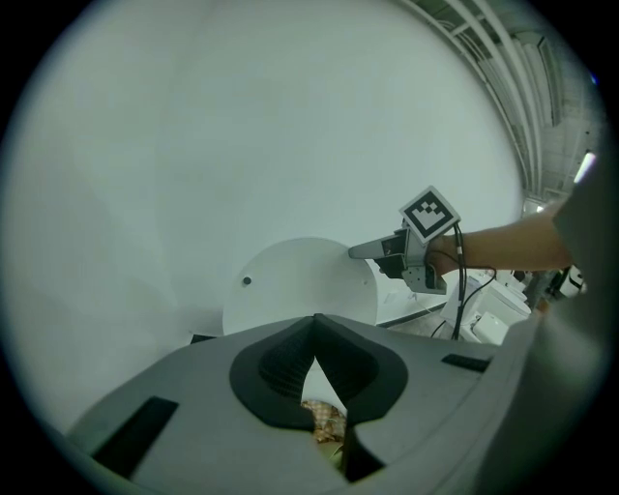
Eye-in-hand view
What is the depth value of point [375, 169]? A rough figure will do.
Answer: 0.50 metres
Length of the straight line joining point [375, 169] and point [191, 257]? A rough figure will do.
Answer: 0.80 metres
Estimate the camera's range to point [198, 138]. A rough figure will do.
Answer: 0.34 metres
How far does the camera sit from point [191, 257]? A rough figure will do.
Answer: 0.48 metres
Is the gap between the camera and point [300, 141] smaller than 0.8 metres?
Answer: yes
